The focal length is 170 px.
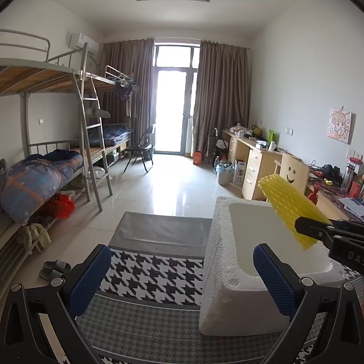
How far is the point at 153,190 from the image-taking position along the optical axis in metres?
2.297

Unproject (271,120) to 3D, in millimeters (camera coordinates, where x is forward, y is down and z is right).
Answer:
(2440, -1039, 1455)

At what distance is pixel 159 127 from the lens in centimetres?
371.1

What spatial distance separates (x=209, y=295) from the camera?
0.602 ft

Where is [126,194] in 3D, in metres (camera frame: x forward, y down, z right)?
(2.133, 0.150, -0.713)

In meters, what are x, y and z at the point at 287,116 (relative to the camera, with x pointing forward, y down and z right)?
(1.962, -0.938, 1.461)

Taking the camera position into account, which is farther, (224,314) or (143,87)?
(143,87)

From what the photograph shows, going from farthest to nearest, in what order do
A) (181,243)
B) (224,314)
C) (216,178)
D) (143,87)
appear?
(143,87) → (216,178) → (181,243) → (224,314)

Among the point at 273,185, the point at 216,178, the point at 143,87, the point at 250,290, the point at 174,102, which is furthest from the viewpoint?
the point at 174,102

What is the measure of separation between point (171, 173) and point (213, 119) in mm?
1588

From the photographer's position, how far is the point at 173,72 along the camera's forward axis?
127.60 inches

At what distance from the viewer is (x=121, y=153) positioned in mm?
3205

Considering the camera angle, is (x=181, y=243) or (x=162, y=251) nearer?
(x=162, y=251)

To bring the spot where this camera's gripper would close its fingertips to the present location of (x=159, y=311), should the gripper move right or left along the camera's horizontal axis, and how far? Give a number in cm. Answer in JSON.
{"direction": "left", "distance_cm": 3.8}

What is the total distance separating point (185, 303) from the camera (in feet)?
0.819

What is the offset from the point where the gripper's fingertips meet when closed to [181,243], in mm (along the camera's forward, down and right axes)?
(271, 103, 0)

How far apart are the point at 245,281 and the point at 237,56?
416.8 cm

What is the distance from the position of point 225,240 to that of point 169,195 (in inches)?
80.94

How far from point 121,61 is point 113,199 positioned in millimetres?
3051

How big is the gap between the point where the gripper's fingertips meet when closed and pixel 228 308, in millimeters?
101

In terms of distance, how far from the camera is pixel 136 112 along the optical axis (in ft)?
10.876

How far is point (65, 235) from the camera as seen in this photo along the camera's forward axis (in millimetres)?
1277

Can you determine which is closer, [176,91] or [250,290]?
[250,290]

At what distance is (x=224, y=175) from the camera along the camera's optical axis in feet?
8.534

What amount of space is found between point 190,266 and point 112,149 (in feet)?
8.590

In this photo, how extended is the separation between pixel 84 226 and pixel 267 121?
305.8 cm

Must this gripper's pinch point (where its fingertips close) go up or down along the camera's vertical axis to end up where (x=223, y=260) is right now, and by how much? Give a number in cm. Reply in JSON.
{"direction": "down", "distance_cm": 3.4}
